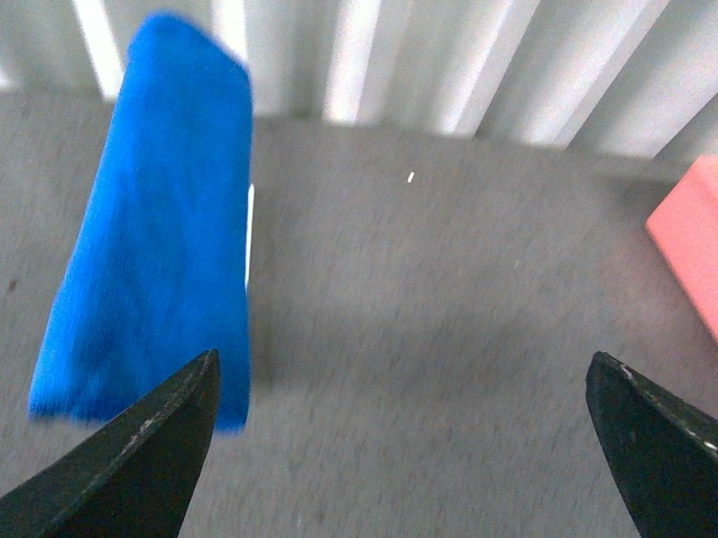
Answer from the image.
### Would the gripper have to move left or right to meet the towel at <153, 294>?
My answer: left.

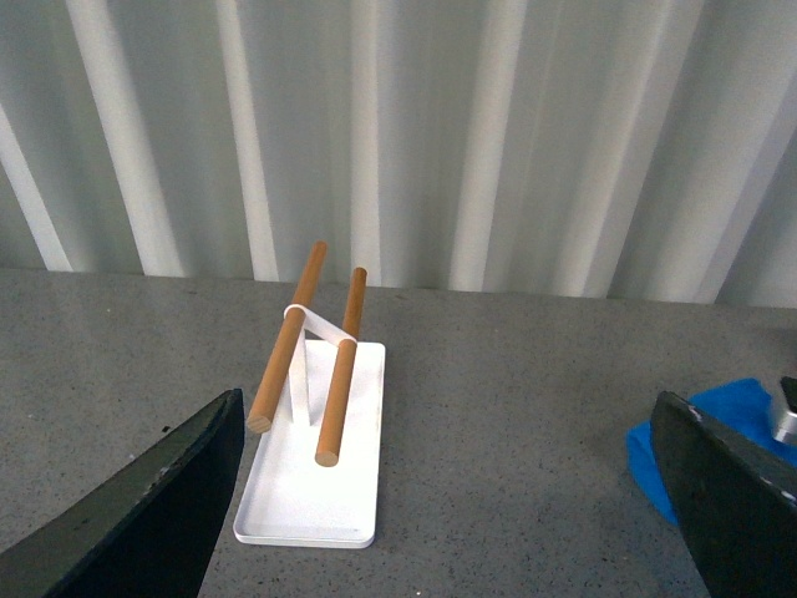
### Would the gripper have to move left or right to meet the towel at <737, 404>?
My answer: right.

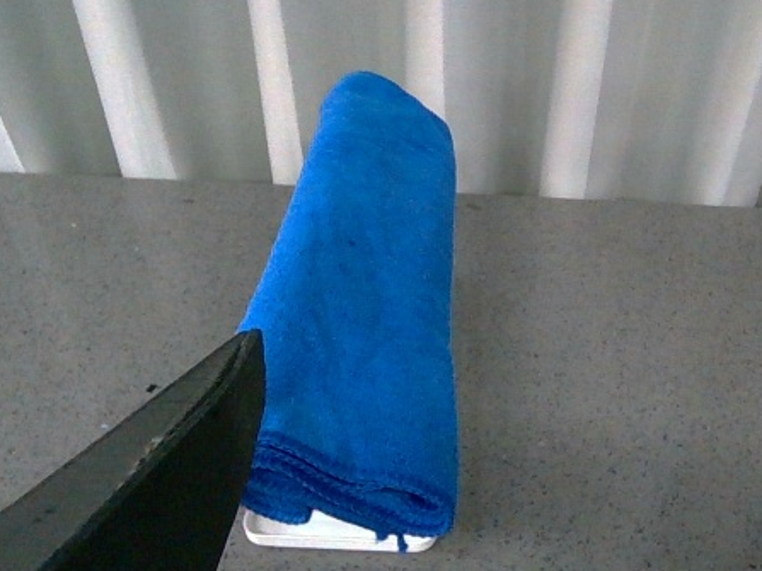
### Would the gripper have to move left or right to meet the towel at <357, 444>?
My answer: left.

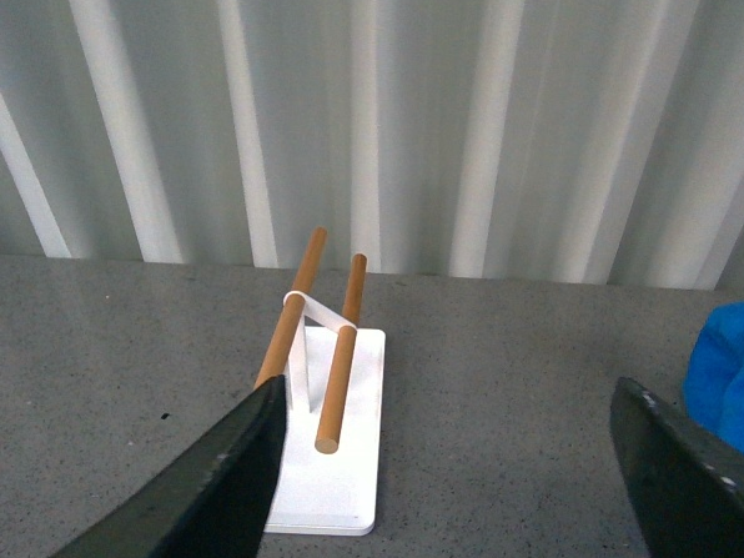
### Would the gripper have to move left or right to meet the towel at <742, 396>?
My answer: right.

